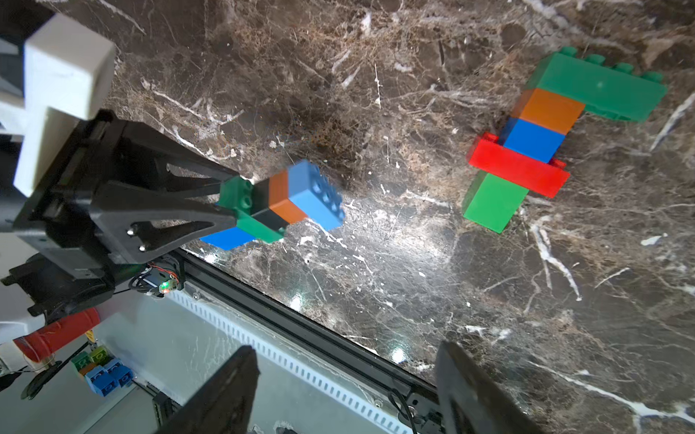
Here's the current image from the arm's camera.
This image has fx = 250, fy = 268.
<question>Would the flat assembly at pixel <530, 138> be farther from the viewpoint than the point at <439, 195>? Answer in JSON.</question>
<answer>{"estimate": false}</answer>
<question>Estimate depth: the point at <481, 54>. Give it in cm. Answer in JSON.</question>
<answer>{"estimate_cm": 19.3}</answer>
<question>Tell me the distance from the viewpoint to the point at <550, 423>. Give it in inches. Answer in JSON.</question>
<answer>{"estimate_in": 11.1}</answer>
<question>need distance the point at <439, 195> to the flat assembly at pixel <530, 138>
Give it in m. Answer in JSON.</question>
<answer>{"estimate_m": 0.084}</answer>
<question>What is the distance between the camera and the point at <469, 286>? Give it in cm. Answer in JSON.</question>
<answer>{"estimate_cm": 26.1}</answer>
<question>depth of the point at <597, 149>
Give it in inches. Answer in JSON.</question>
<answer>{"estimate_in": 7.4}</answer>
